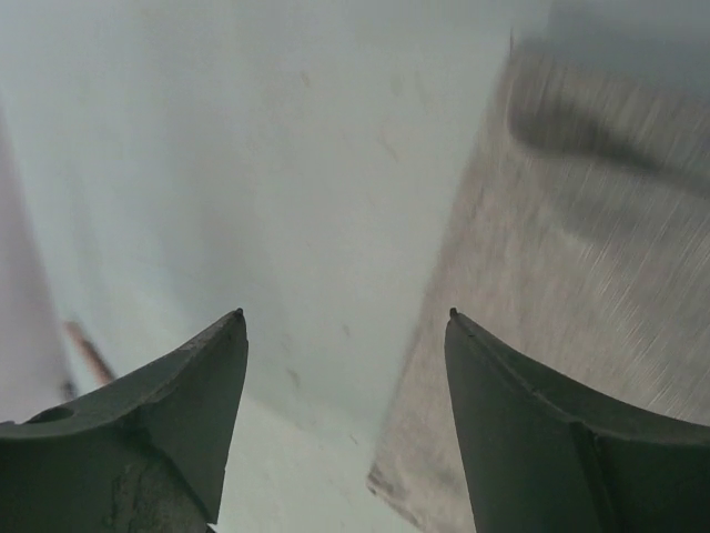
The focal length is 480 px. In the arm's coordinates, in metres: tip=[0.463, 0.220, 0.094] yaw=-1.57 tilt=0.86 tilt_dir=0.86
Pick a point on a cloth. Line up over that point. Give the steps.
Cloth: at (628, 258)
Spot straight below the gripper: (469, 255)
Gap right in the picture ≈ 0.060 m
Gap up in the picture ≈ 0.013 m
Picture right, in the arm's axes = (cos(yaw), sin(yaw)) = (cos(-1.57), sin(-1.57)) = (0.001, -1.000)
Picture up, in the arm's axes = (-sin(yaw), cos(yaw)) = (1.000, 0.001)
Move = gap right × picture right + gap up × picture up = 0.060 × (0.001, -1.000) + 0.013 × (1.000, 0.001) = (0.013, -0.060) m
New position = tip + move = (0.463, 0.220) + (0.013, -0.060) = (0.476, 0.160) m
Length of the move = √(0.013² + (-0.060)²) = 0.061 m
Lined up already (within 0.02 m)? 0.061 ≥ 0.02, so no
